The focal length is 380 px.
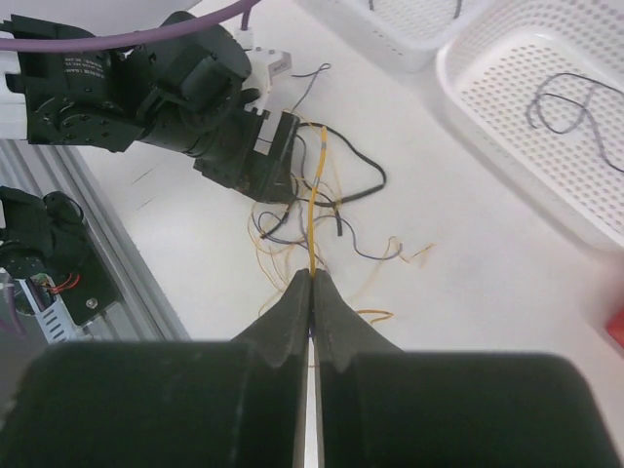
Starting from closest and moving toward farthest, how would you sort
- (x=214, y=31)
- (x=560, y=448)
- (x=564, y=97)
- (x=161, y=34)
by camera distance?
(x=560, y=448) < (x=161, y=34) < (x=214, y=31) < (x=564, y=97)

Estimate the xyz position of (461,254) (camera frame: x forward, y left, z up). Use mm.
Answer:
(475, -186, -20)

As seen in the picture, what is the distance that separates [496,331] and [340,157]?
296 millimetres

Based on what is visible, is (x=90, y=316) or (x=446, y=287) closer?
(x=446, y=287)

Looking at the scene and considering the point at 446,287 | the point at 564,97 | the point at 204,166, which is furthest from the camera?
the point at 564,97

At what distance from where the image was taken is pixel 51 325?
51.5 centimetres

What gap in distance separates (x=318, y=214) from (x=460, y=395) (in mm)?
481

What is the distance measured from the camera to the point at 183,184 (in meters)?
0.544

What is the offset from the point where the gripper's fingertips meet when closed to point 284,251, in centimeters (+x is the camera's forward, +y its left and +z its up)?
(35.3, 3.7, 0.2)

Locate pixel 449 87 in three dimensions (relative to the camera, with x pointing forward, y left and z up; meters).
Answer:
(0.437, -0.158, 0.175)

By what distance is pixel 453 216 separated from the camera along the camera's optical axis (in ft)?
1.599

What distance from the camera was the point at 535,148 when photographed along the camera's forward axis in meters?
0.491

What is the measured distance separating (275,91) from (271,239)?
0.747 feet

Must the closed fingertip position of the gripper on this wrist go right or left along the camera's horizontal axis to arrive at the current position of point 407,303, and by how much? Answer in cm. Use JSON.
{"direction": "right", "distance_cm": 11.7}

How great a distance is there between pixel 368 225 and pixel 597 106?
1.112 ft

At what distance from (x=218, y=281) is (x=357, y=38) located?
0.406 m

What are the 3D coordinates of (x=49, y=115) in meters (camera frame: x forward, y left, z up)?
(0.262, 0.184, 0.086)

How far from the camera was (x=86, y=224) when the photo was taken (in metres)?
0.547

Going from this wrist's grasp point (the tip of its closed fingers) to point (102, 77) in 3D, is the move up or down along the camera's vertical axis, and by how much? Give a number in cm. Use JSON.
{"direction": "up", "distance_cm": 13.6}

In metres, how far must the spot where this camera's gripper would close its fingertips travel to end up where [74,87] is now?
0.232

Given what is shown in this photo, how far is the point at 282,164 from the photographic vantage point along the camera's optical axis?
43.2cm

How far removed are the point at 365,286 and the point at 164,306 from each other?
10.50 inches

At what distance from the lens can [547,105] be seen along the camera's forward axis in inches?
19.79

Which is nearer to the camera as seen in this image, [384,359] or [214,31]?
[384,359]

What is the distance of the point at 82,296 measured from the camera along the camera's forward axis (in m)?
0.513

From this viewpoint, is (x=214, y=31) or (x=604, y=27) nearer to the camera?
(x=214, y=31)

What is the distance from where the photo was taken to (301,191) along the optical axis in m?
0.520
